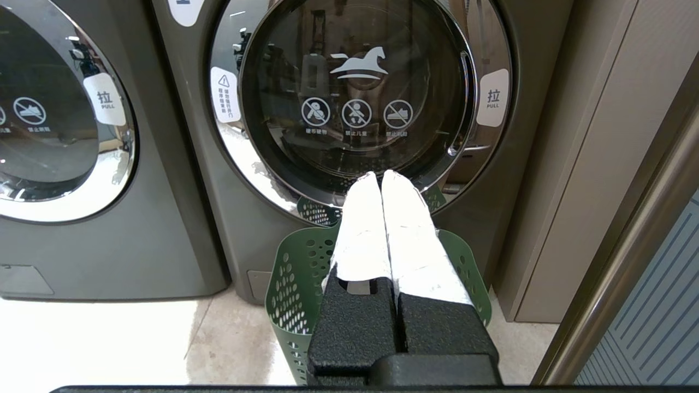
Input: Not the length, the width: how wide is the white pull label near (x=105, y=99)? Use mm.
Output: 59
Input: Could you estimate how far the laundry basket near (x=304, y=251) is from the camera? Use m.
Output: 0.761
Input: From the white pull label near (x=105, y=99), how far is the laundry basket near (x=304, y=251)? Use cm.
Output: 47.9
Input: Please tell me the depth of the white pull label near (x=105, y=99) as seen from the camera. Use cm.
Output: 65.1
